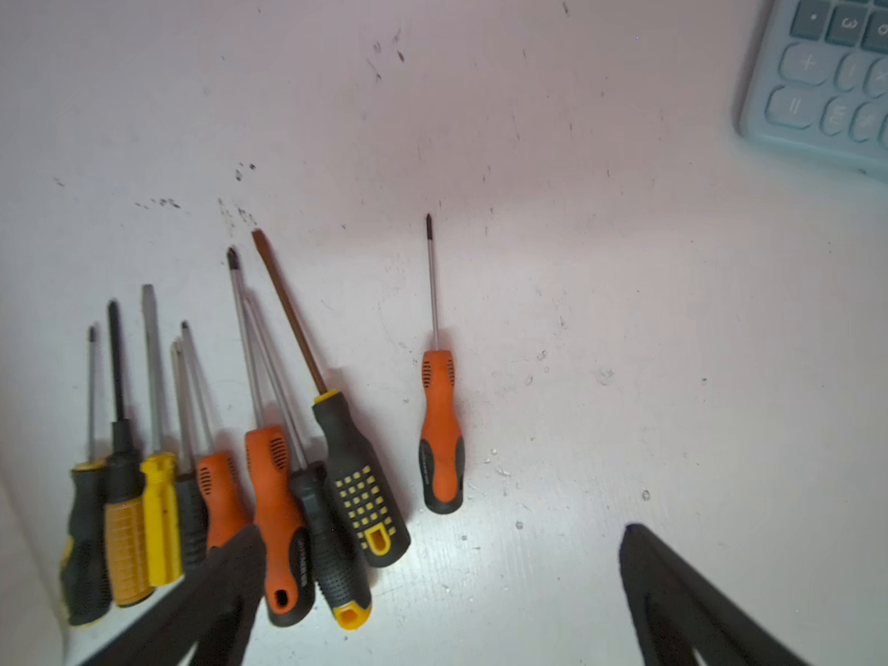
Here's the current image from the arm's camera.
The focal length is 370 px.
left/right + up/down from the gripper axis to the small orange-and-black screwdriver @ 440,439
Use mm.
left by 7mm, down by 49mm
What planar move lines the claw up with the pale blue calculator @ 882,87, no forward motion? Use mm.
right by 218mm, up by 107mm
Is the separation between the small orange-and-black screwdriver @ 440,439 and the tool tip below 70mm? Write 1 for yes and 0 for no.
0
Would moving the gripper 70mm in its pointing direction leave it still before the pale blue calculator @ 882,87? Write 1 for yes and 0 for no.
1
